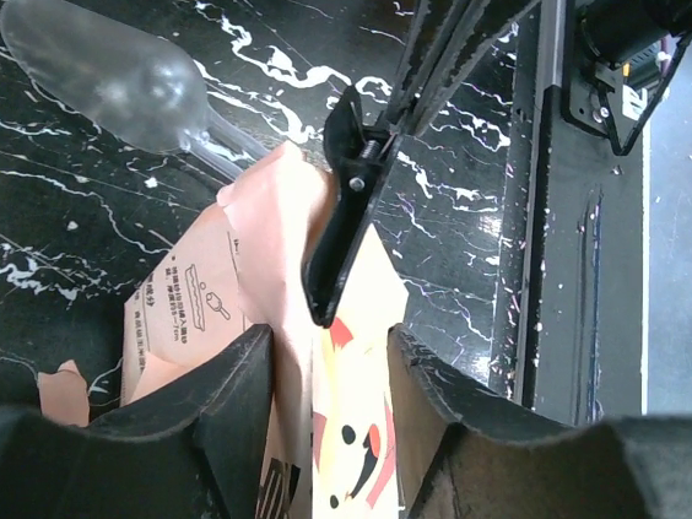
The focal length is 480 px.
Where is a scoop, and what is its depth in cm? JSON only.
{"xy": [134, 84], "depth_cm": 26.4}
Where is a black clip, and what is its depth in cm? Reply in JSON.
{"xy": [361, 152], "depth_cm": 14.3}
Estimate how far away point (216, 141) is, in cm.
29.6
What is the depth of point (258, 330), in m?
0.133
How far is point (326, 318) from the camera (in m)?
0.132
